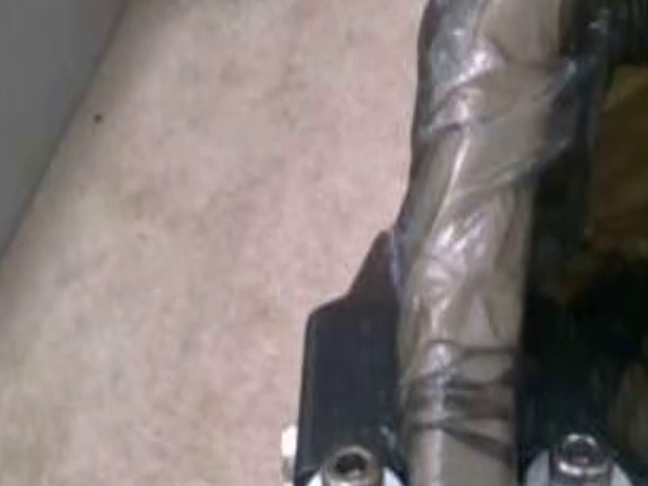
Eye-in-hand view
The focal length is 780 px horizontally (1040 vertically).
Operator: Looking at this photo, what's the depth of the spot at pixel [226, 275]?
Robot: That's 70.1 centimetres.
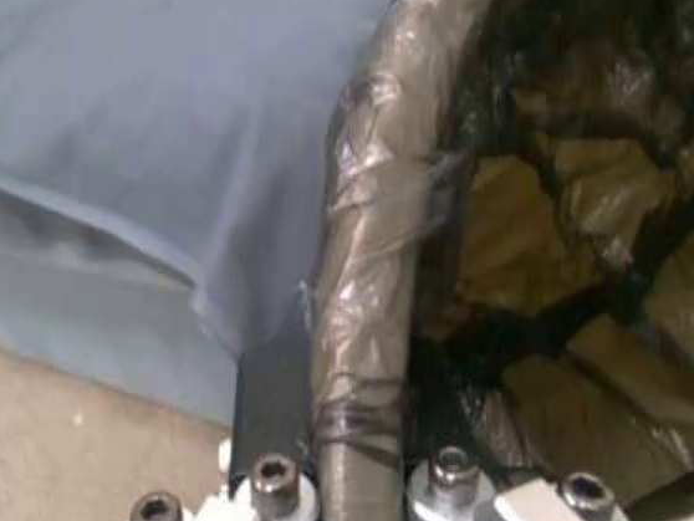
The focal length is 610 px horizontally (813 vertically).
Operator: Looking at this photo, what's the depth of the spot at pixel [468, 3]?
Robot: That's 12.7 centimetres.
